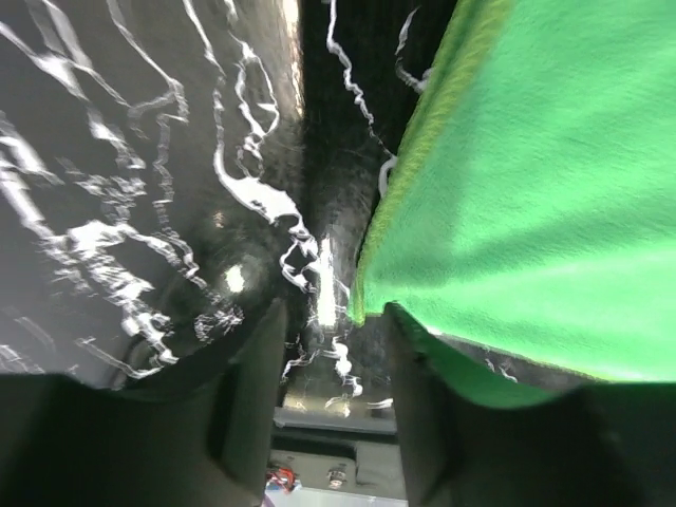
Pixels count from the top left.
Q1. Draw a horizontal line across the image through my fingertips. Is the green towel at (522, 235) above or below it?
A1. above

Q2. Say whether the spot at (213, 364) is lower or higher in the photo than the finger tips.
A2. lower

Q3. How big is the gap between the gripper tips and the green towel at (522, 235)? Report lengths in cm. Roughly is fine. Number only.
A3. 7

